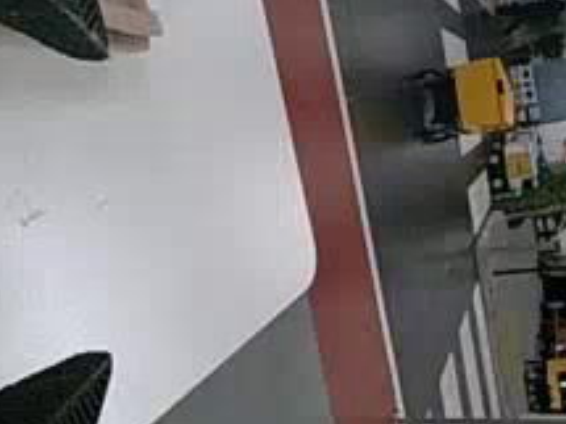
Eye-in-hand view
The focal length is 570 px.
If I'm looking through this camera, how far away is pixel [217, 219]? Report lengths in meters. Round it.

Depth: 0.4m.

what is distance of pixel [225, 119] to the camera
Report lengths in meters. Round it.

Around 0.5m.

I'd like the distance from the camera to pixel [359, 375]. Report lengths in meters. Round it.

The depth is 2.9m.

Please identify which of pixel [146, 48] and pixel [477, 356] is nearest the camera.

I'd say pixel [146, 48].

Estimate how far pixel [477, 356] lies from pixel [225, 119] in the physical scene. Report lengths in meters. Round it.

Somewhere around 5.9m.

